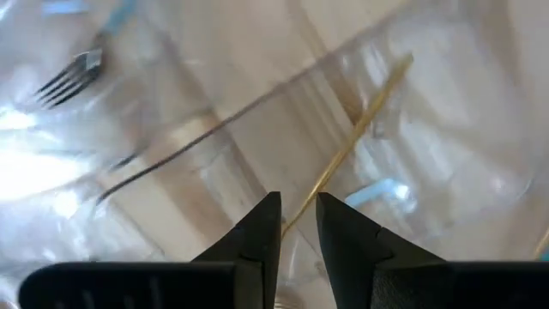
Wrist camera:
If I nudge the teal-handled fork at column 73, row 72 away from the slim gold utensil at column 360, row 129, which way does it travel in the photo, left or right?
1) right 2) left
2) left
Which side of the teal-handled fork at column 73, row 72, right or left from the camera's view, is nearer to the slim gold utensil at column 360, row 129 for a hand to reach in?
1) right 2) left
1) right
